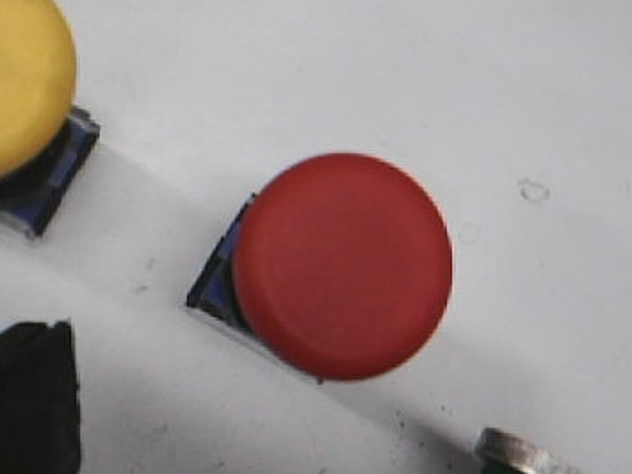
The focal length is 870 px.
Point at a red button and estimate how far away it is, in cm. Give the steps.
Position in the image: (342, 257)
Edge pixels: (266, 187), (423, 345)
Size in the image = sqrt((423 - 266)^2 + (345 - 187)^2) = 223 px
Actual size ≈ 3.8 cm
Distance from the camera = focal length * actual size / size in the image = 870 * 3.8 / 223 = 14.8 cm
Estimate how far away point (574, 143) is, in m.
0.251
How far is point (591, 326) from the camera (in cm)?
24.1
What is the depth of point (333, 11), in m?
0.239
